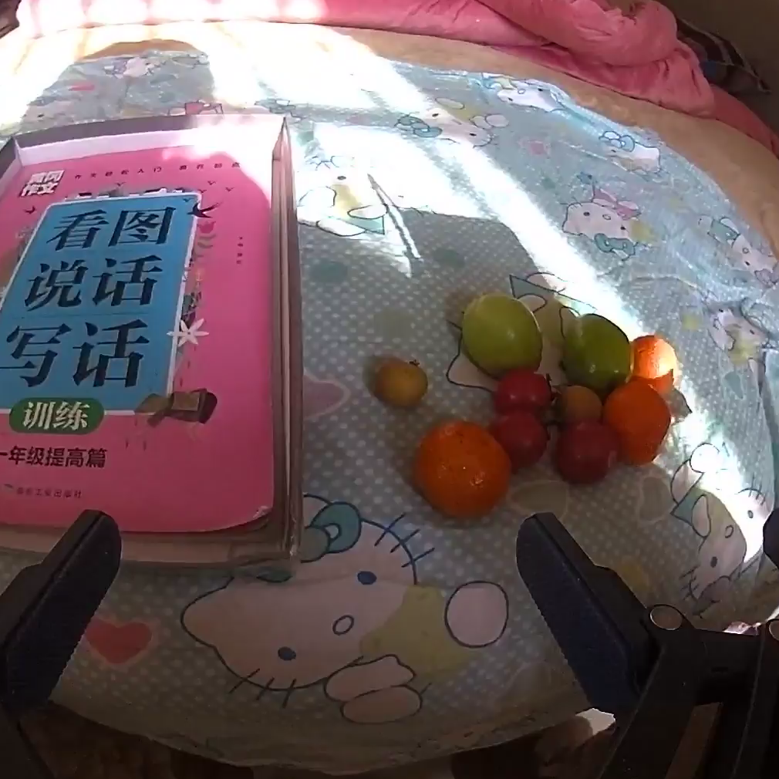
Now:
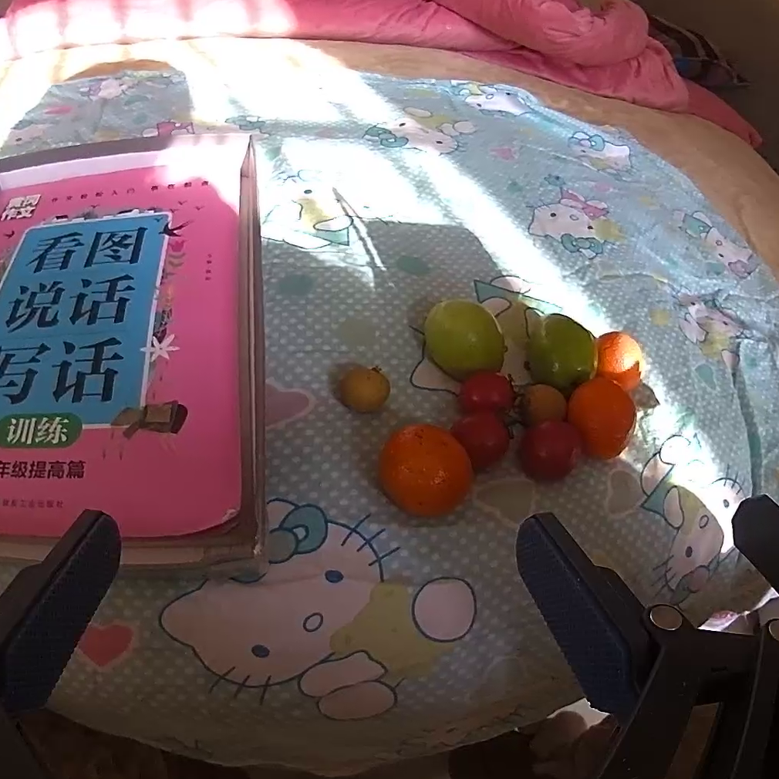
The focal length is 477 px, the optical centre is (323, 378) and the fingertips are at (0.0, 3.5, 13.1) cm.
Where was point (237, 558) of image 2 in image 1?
[264, 556]
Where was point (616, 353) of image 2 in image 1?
[652, 357]
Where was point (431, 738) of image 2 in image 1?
[446, 740]
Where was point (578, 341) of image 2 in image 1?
[615, 343]
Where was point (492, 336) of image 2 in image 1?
[531, 333]
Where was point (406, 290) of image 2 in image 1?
[442, 282]
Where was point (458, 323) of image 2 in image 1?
[497, 318]
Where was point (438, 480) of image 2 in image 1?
[480, 480]
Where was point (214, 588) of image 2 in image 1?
[240, 587]
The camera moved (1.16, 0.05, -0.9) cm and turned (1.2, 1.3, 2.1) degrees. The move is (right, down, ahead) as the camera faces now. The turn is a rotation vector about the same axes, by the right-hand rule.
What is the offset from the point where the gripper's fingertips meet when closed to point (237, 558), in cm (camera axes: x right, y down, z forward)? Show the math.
Same point in image 1: (264, 556)
Lens distortion: too large to triangulate
Estimated depth ≈ 15.5 cm
Right of the camera ≈ -3.0 cm
Down from the camera ≈ 6.2 cm
Offset = (right, down, depth) − fingertips = (-3.0, 6.2, 15.5) − (0.0, 3.5, 13.1) = (-3.0, 2.7, 2.4) cm
If I closed now, would that point be between the fingertips? no
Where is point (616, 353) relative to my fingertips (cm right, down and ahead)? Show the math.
Same point in image 1: (652, 357)
Lens distortion: too large to triangulate
Estimated depth ≈ 24.0 cm
Right of the camera ≈ 17.0 cm
Down from the camera ≈ -1.5 cm
Offset = (right, down, depth) − fingertips = (17.0, -1.5, 24.0) − (0.0, 3.5, 13.1) = (17.0, -5.0, 10.9) cm
If I closed now, would that point be between the fingertips? no
